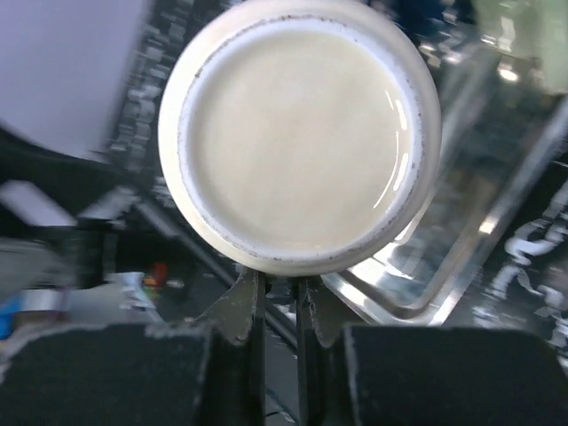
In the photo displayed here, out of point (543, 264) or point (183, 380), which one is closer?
point (183, 380)

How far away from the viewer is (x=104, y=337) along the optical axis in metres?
0.033

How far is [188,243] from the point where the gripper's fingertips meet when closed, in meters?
0.364

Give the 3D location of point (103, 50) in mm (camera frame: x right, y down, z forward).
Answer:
(-327, -296, 610)

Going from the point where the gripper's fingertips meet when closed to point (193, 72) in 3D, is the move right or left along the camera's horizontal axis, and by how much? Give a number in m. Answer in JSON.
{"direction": "left", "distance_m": 0.024}

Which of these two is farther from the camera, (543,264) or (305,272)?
(543,264)

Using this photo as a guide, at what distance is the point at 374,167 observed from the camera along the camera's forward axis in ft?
0.336

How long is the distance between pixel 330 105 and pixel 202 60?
3.7cm

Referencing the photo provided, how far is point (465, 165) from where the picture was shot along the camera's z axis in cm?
28.7

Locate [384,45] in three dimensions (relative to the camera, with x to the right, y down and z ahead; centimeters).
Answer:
(2.7, -4.7, 9.5)

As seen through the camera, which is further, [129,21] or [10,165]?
[129,21]

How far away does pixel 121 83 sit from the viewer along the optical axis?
633mm

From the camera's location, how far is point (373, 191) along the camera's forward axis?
103 mm

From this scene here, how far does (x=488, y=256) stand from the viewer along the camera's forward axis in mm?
273

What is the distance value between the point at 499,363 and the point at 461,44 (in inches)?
13.13

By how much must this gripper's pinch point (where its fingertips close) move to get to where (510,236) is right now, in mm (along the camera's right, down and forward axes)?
(174, -4, 116)

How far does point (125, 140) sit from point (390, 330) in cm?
66.6

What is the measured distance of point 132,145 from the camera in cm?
59.6

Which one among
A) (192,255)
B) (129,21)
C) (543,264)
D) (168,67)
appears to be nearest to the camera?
(543,264)

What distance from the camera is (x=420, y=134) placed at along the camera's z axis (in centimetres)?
10.1

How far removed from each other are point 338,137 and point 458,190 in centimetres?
22.8

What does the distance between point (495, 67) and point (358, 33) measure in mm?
250

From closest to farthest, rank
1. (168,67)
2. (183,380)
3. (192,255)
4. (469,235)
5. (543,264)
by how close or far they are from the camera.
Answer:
(183,380), (543,264), (469,235), (192,255), (168,67)

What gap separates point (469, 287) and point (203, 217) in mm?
253

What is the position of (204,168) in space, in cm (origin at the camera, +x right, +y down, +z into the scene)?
(-2.4, -1.4, 10.1)

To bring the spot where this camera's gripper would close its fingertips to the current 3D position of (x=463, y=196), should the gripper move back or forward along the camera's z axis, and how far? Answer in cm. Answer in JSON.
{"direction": "forward", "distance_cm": 13.7}

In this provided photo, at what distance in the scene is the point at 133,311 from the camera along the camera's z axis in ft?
1.826
